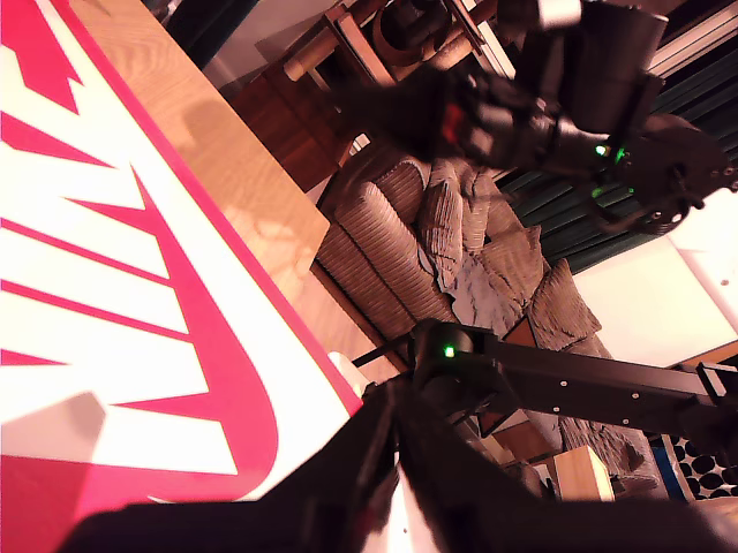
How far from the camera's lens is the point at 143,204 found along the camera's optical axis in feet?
1.421

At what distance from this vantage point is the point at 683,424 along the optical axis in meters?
0.459

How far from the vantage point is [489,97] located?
33.9cm

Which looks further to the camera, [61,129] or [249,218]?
[249,218]

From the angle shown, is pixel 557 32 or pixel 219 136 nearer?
pixel 557 32

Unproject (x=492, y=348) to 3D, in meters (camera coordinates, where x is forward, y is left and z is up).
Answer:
(0.500, -0.106, -0.059)

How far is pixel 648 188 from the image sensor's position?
0.372 metres

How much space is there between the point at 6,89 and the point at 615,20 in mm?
422

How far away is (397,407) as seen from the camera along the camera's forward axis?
11.5cm

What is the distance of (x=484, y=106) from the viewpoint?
336 millimetres

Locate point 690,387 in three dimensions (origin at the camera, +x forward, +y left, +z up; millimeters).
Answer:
(466, -273, -89)

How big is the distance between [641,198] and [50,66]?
18.49 inches

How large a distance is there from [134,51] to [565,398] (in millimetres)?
535

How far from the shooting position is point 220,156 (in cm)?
56.0

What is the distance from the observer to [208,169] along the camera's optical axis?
0.531m

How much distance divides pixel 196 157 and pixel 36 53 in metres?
0.152

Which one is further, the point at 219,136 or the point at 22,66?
the point at 219,136
